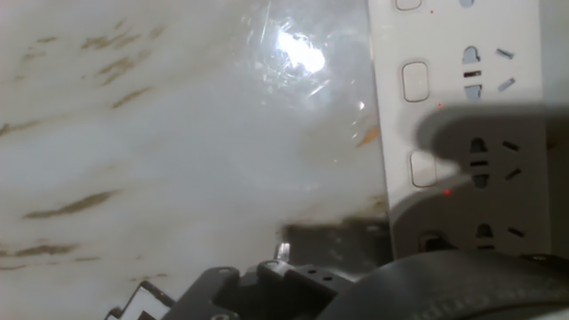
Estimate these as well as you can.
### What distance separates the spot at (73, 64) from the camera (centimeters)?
24.8 centimeters.

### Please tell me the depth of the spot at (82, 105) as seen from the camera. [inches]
9.9 inches.

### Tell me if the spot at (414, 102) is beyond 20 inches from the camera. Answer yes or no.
No.

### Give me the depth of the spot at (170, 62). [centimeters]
23.9 centimeters.

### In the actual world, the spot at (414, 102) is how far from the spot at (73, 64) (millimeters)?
203 millimeters.

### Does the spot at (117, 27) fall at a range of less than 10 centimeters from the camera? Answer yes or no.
No.

